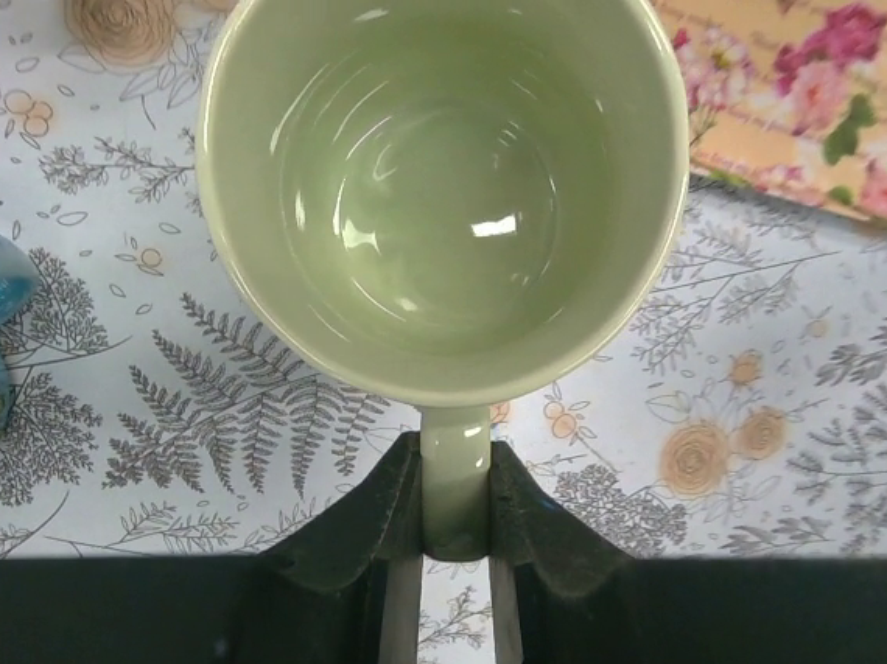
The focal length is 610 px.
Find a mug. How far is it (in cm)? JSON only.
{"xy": [441, 182], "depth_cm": 14.2}
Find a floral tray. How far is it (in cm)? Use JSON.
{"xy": [828, 101], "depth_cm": 30.0}
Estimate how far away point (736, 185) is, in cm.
30.1
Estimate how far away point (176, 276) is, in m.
0.252
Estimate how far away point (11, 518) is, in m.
0.253
